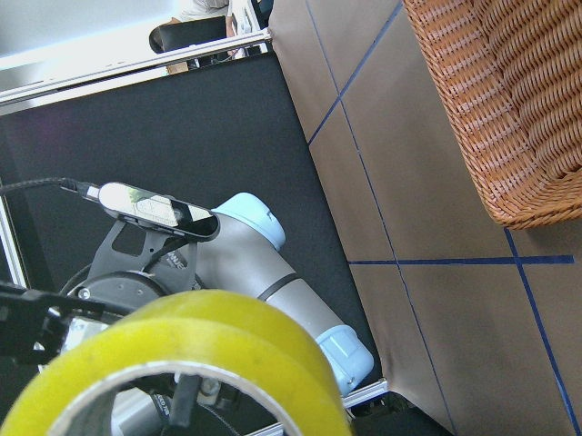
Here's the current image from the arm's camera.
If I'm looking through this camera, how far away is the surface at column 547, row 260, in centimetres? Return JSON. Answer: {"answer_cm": 49.4}
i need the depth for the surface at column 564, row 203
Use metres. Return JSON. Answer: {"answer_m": 0.375}
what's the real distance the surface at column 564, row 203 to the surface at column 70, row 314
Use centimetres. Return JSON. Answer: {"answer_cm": 41.1}
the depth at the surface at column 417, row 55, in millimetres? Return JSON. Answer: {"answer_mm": 619}
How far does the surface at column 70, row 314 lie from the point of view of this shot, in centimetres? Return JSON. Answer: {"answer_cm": 28.3}
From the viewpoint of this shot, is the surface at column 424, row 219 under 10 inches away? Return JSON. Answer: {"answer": false}
